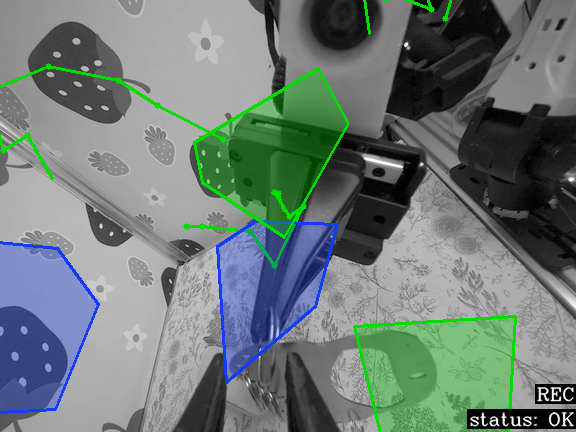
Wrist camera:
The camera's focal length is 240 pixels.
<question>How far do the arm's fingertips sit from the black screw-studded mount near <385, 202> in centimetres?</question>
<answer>10.1</answer>
